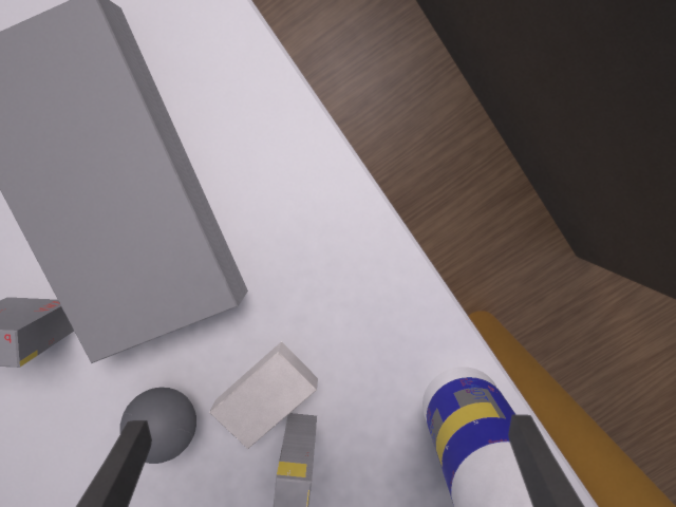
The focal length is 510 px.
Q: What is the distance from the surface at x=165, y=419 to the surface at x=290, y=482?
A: About 8.1 cm.
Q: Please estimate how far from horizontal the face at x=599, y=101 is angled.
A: About 90 deg.
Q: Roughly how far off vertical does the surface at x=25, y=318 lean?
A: About 0 deg.
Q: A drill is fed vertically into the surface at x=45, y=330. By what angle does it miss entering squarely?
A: About 90 deg.
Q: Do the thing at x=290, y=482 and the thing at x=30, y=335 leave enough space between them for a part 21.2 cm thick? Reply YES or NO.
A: NO.
